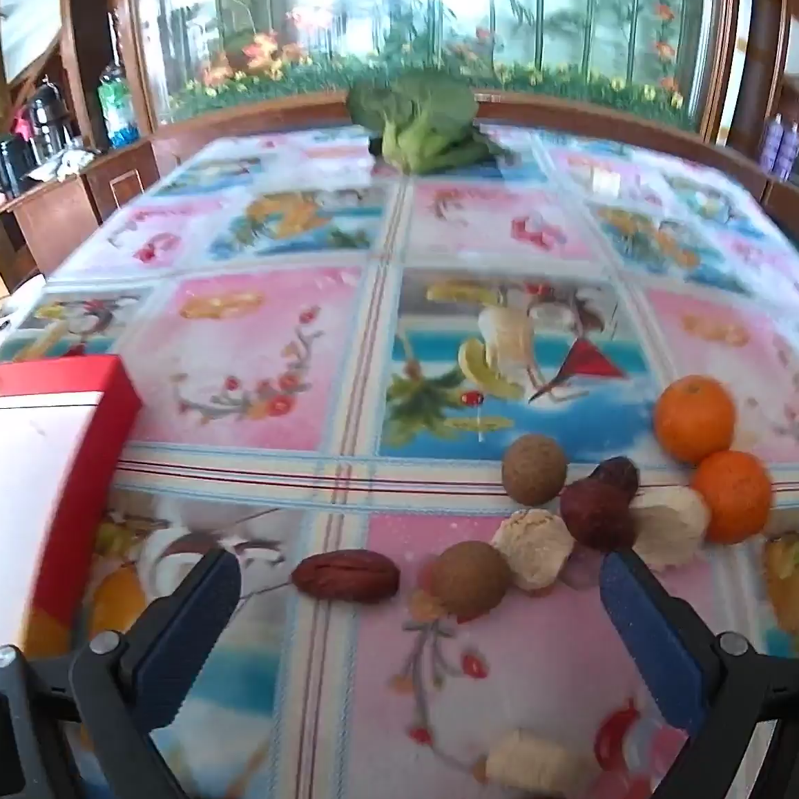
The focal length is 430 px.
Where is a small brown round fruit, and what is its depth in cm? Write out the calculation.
Pixel: (532, 472)
Opposite edges: (501, 470), (566, 470)
Span in pixels = 566 − 501 = 65 px
Real span ≈ 2.1 cm
Distance = focal length × real span / span in pixels = 430 × 2.1 / 65 = 13.9 cm
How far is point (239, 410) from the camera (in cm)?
16.7
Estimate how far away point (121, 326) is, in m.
0.207
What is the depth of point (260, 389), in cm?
17.4
